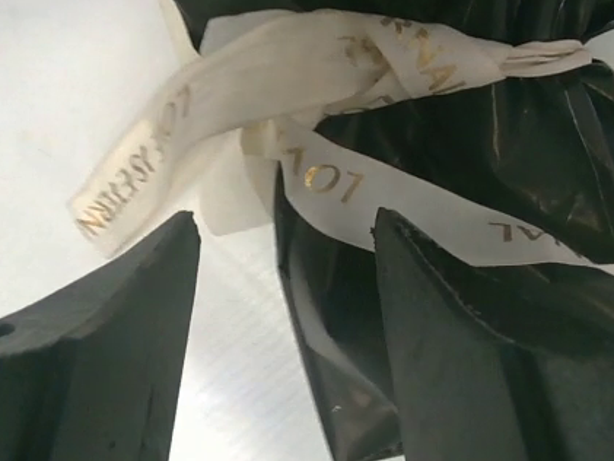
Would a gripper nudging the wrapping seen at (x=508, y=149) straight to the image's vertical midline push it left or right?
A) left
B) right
A)
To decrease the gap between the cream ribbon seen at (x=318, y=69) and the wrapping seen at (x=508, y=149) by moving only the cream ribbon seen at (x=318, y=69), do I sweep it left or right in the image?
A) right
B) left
A)
